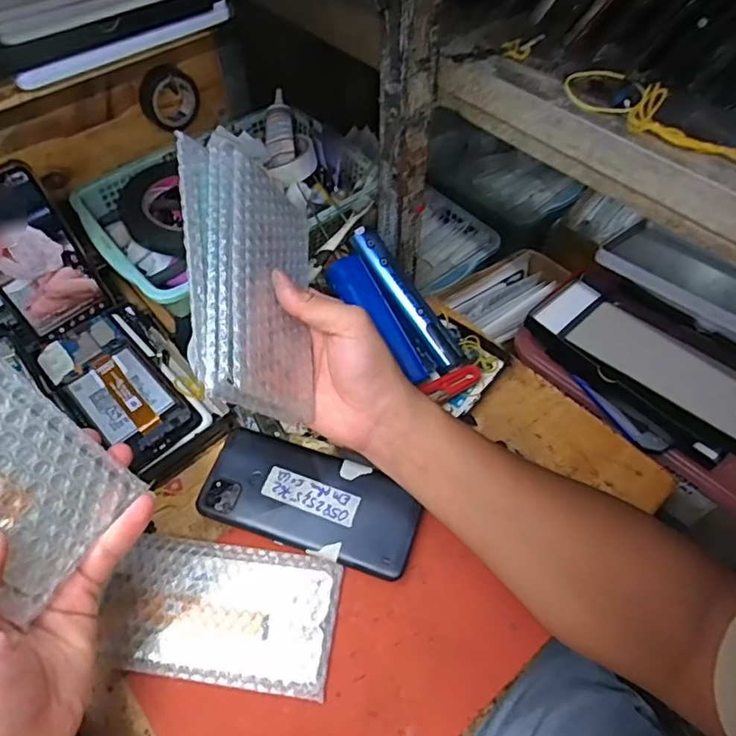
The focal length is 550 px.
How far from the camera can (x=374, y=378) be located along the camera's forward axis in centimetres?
36.0

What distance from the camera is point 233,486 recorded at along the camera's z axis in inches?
16.47

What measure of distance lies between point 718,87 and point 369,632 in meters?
0.41

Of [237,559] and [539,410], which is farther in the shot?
[539,410]

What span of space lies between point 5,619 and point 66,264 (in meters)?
0.30

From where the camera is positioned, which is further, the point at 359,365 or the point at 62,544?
the point at 359,365

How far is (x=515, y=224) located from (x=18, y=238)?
1.990ft

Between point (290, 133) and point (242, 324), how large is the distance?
35.6cm

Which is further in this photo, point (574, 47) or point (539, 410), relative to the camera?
point (539, 410)

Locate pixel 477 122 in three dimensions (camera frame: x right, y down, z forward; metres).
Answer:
(0.080, -0.178, 0.398)

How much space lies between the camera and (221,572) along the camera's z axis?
1.290 ft

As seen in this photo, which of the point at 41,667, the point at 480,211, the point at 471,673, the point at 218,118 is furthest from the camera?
the point at 480,211

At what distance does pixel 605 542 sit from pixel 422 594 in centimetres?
13.1

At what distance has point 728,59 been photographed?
310 millimetres

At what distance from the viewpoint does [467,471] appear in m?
0.36

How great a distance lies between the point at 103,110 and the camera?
512mm

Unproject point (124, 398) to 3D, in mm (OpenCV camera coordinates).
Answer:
(-198, 25, 446)

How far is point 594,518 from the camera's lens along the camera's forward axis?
0.34 metres

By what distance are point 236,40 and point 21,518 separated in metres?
0.49

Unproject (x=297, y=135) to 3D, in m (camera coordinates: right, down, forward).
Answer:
(-0.078, -0.257, 0.607)

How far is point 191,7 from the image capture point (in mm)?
437

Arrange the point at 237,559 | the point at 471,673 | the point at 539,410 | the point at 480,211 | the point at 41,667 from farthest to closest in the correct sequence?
the point at 480,211 → the point at 539,410 → the point at 237,559 → the point at 471,673 → the point at 41,667

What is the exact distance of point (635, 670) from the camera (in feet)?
1.08
